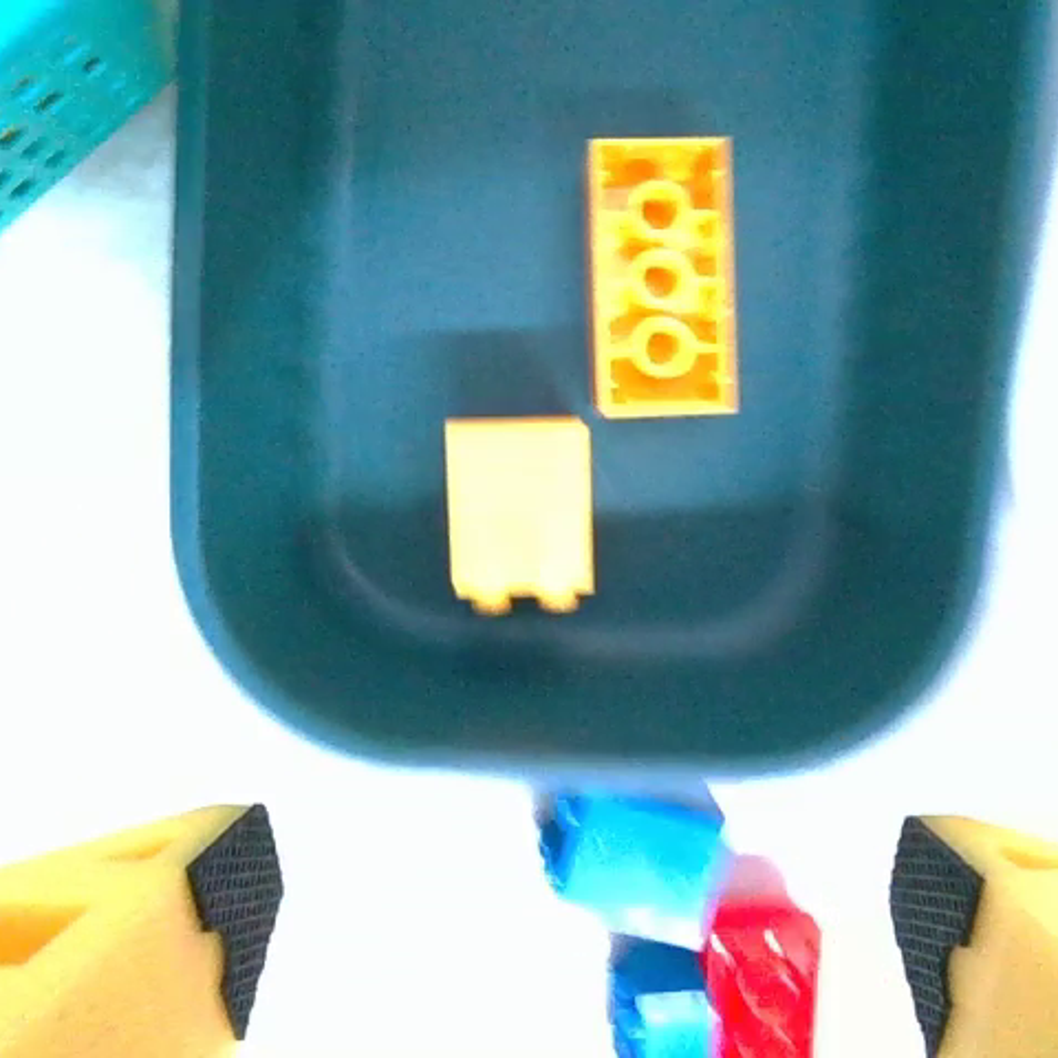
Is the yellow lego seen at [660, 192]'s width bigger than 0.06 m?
No.
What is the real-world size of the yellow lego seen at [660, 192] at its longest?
About 0.065 m.
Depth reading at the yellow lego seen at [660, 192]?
About 0.204 m.
